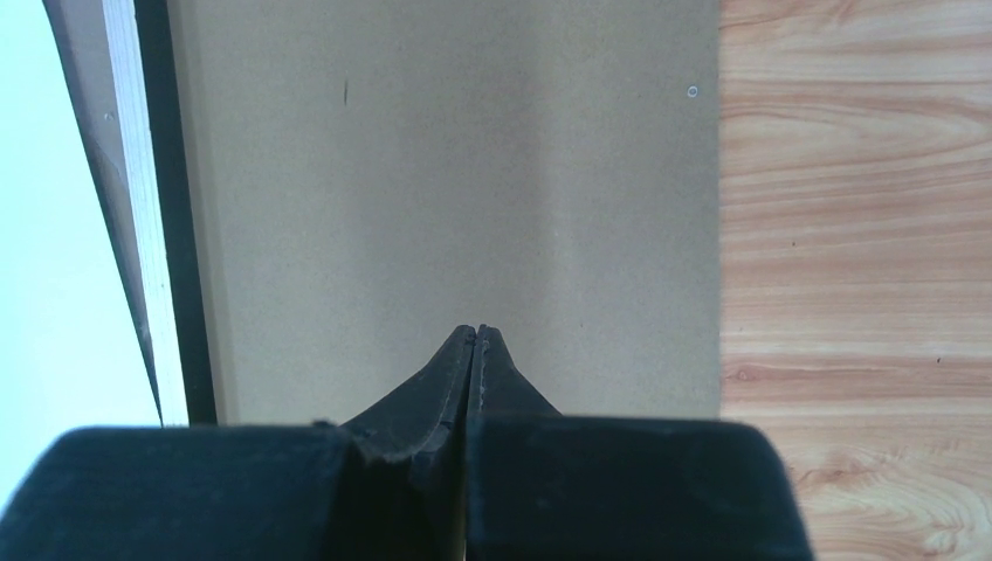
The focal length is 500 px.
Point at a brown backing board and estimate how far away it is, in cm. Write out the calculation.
Location: (445, 177)
Edge pixels: (194, 211), (718, 211)
Size in pixels = 718 − 194 = 524 px
Physical size ≈ 25.7 cm
Depth = focal length × physical size ÷ size in pixels = 500 × 25.7 ÷ 524 = 24.5 cm
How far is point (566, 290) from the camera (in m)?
0.243
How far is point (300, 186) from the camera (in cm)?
24.7
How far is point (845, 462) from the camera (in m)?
0.248
